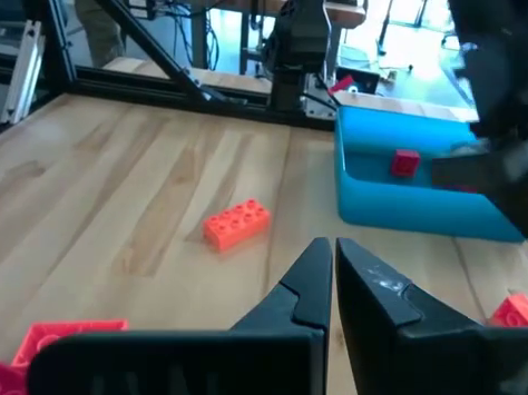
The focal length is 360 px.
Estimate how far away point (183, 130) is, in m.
0.541
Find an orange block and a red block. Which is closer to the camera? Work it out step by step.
Orange block: at (232, 226), depth: about 36.7 cm
Red block: at (404, 164), depth: about 50.4 cm
Compare the depths: 36.7 < 50.4
Closer to the camera: orange block
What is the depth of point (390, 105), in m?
0.725
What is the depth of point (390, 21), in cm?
403.9
